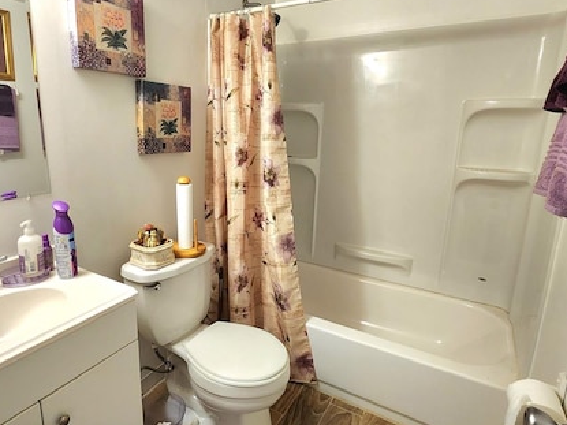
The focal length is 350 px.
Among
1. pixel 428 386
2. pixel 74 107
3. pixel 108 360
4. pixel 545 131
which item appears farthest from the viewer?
pixel 545 131

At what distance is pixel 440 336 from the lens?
2252 mm

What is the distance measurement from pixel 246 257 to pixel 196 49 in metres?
1.07

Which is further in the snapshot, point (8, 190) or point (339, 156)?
point (339, 156)

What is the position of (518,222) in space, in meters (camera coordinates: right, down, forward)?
(1.24, 0.05, 2.07)

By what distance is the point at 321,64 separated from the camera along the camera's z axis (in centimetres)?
228

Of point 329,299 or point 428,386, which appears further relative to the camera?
point 329,299

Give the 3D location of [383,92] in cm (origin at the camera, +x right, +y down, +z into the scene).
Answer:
(58, -73, 219)

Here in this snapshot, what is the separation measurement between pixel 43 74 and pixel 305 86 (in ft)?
5.39

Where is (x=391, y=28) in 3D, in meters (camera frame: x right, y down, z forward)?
(0.60, -1.07, 2.09)

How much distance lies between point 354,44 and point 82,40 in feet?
5.23

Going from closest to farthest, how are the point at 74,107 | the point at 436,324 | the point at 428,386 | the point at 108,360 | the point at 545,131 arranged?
1. the point at 108,360
2. the point at 74,107
3. the point at 428,386
4. the point at 545,131
5. the point at 436,324

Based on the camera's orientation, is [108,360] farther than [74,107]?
No

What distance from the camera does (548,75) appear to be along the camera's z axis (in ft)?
6.14

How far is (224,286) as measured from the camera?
1910 millimetres

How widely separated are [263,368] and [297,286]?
0.51 meters

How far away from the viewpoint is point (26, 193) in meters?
1.05

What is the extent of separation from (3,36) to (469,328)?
100 inches

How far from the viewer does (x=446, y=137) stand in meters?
2.12

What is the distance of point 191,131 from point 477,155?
5.14ft

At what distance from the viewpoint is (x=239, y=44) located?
1620 millimetres

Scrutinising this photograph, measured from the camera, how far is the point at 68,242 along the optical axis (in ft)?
3.50

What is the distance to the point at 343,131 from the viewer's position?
233 centimetres
